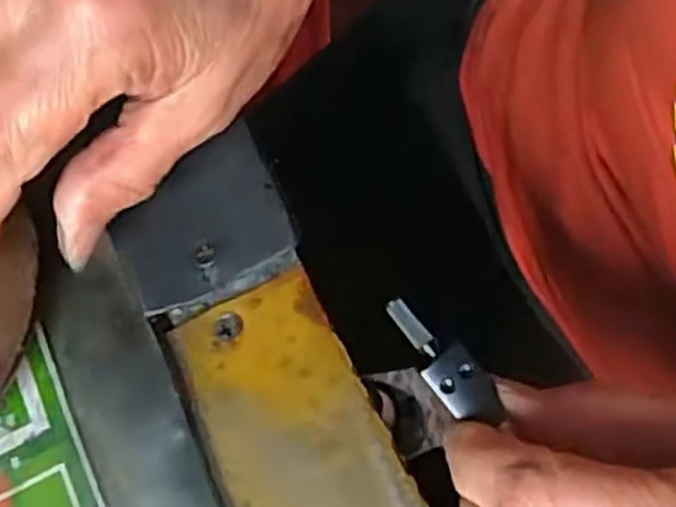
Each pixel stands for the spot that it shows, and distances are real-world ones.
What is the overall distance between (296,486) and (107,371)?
0.063 meters

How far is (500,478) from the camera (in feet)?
0.609

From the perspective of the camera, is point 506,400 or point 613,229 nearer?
point 506,400

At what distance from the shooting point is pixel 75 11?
184mm

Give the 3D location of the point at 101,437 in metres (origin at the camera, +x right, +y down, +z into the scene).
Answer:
(-0.065, 0.050, 0.234)

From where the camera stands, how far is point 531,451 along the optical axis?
187 millimetres

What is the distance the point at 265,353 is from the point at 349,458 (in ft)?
0.126

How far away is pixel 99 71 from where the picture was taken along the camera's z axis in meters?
0.192

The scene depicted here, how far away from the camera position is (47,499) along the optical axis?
9.21 inches

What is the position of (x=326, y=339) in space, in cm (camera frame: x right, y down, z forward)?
(-0.3, 2.5, 24.7)

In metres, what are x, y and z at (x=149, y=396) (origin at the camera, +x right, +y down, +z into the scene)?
(-0.053, 0.040, 0.238)

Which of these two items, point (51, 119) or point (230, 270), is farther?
point (230, 270)

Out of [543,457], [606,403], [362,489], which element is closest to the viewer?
[543,457]

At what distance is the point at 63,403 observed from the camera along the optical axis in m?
0.239

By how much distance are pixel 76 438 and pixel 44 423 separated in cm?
1.1

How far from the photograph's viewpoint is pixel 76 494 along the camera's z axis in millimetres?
233

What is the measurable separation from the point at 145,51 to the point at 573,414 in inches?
5.28

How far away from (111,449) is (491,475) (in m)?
0.106

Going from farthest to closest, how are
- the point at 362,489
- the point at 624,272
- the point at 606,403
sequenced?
the point at 624,272
the point at 362,489
the point at 606,403

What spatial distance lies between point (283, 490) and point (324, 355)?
3.9 cm

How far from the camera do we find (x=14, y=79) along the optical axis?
0.623ft

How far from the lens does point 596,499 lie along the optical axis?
0.173 meters

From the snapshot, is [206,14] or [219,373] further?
[219,373]
